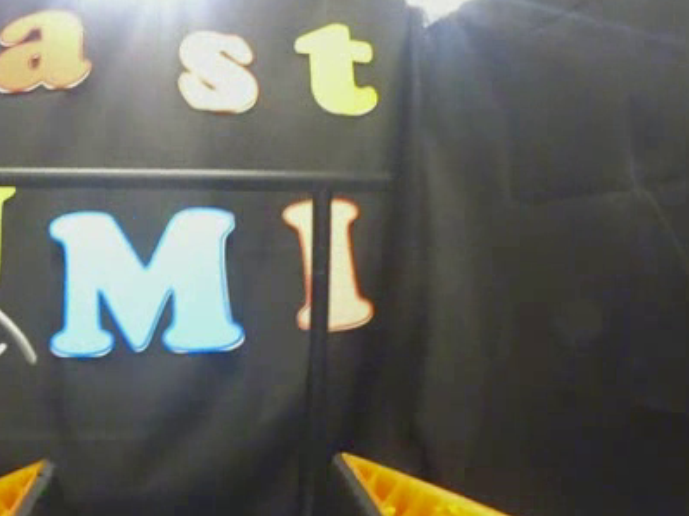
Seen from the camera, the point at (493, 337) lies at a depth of 1.148 metres.
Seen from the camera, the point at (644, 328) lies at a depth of 0.798 metres.
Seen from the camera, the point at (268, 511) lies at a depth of 1.146 metres.
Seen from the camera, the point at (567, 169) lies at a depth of 0.970 metres.
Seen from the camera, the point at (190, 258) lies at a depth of 1.112 metres.
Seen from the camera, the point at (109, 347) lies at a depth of 1.026 metres.
